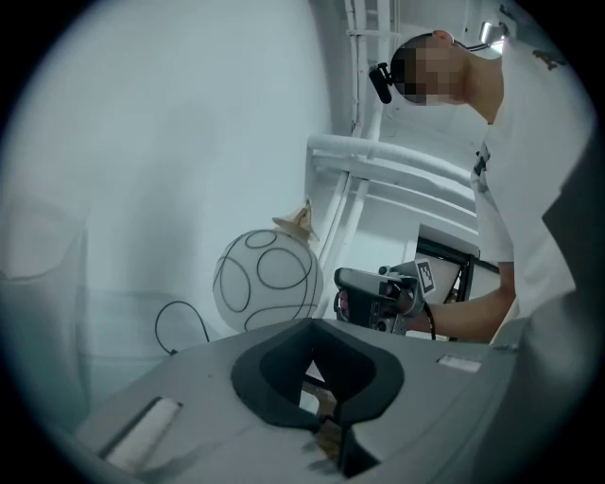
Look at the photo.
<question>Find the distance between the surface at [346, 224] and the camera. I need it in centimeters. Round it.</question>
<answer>Maybe 119 cm.</answer>
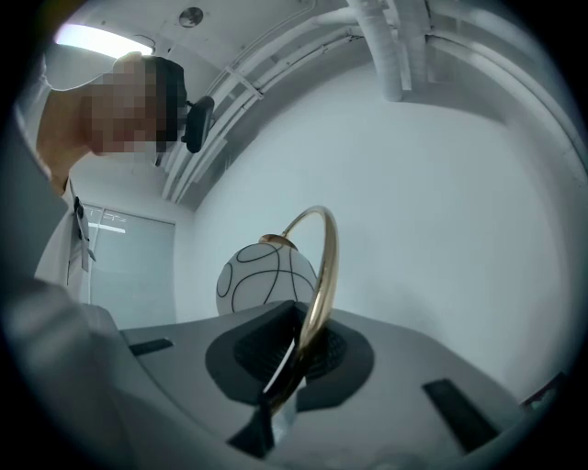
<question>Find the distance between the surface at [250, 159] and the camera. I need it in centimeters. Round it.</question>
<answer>Maybe 131 cm.</answer>
